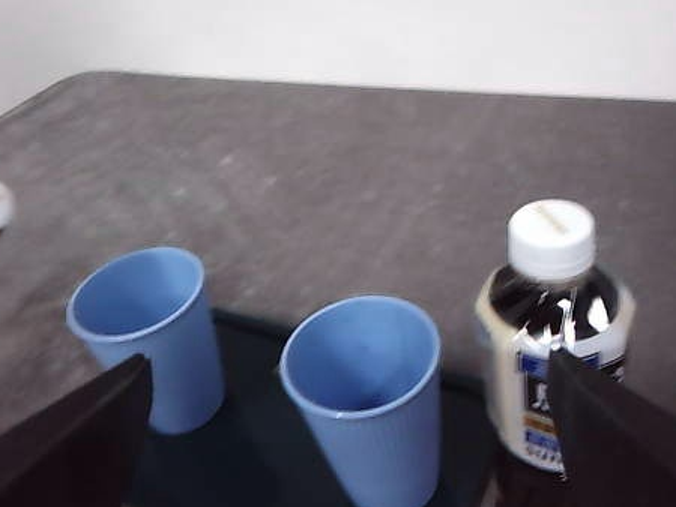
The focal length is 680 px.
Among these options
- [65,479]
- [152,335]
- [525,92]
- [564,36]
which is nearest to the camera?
[65,479]

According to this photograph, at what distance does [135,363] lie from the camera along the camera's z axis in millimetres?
118

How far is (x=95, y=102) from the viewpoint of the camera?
94.5 cm

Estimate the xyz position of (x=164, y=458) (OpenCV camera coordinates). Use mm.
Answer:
(-113, 133, 453)

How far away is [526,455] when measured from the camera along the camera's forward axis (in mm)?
299

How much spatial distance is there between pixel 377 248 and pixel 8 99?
34.67 inches

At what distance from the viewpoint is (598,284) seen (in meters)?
0.263

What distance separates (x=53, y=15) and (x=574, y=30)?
74.5cm

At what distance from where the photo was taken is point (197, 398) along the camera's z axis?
17.75 inches

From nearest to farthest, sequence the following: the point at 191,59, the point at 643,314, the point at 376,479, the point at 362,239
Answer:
the point at 376,479
the point at 643,314
the point at 362,239
the point at 191,59

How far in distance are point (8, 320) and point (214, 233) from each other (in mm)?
190

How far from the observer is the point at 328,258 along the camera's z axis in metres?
0.588

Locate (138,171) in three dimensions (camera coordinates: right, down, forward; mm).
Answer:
(-225, -93, 768)

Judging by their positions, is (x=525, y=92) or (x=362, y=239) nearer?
(x=362, y=239)

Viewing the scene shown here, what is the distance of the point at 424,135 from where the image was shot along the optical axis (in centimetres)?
72.0

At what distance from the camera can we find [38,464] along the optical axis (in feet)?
0.286

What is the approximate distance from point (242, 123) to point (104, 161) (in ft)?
0.551

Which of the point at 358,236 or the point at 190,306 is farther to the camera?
the point at 358,236

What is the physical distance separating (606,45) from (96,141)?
60.4cm

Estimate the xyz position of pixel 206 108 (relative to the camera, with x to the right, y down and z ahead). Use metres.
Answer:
(-0.170, -0.188, 0.869)

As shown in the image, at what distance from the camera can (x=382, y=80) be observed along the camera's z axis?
2.712 feet

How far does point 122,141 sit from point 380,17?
34.9cm

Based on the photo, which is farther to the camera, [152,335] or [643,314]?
[643,314]
